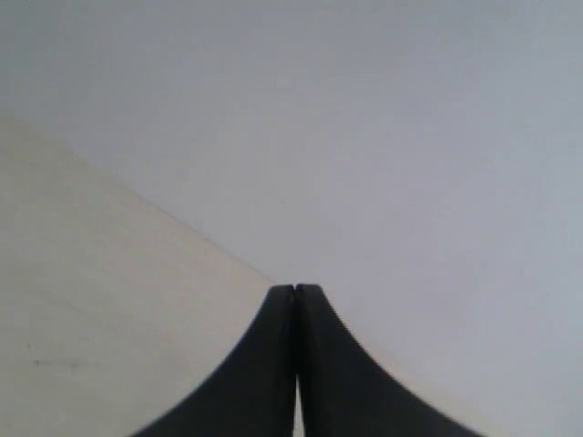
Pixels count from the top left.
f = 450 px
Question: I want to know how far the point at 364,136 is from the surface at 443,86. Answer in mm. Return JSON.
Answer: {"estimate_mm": 117}

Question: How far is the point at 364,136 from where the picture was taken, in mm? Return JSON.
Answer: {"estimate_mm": 607}

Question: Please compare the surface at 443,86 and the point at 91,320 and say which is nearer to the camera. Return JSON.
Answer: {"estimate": "point at 91,320"}

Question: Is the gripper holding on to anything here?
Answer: Nothing that can be seen

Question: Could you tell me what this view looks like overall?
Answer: The view is mostly filled by plain, blurry areas, beige on the lower left and grey on the upper right, meeting along a soft diagonal line. A dark, pointed shape, probably part of the gripper, rises from the bottom edge. There are a few faint marks on the beige area, but no distinct loose objects stand out.

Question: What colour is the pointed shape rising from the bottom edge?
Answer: Black

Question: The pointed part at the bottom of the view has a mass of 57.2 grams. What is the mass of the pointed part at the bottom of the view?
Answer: Its mass is 57.2 grams.

